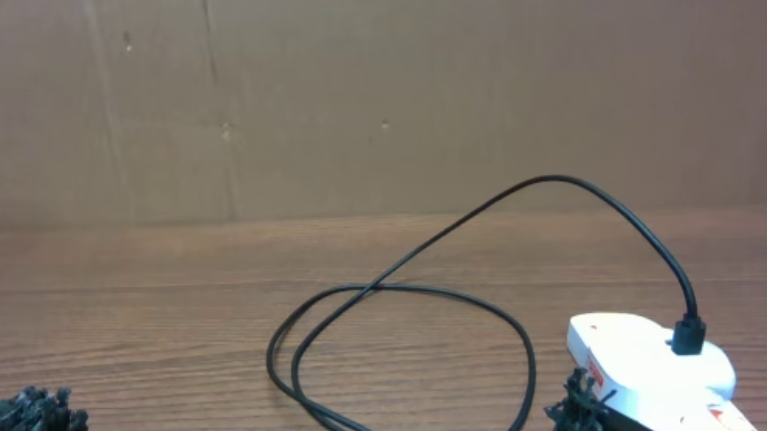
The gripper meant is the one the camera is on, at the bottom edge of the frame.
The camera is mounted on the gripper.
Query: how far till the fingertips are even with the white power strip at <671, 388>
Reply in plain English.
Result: 13.9 cm.
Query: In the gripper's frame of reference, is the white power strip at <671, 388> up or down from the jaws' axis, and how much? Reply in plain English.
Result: You'd move 11.6 cm down.
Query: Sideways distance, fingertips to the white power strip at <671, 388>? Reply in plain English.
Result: Around 19.2 cm to the right.
